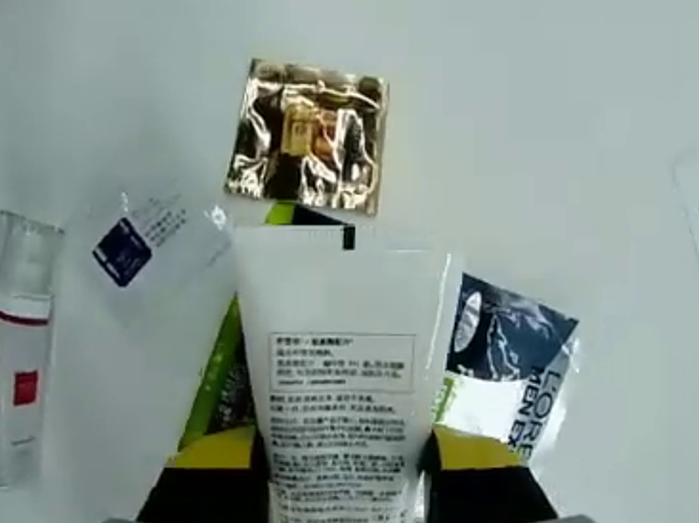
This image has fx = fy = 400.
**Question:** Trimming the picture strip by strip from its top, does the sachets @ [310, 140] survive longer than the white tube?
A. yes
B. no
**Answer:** B. no

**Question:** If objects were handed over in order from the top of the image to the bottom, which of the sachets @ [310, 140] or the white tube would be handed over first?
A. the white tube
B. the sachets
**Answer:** B. the sachets

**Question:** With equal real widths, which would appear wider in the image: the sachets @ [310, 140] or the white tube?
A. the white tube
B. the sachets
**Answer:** A. the white tube

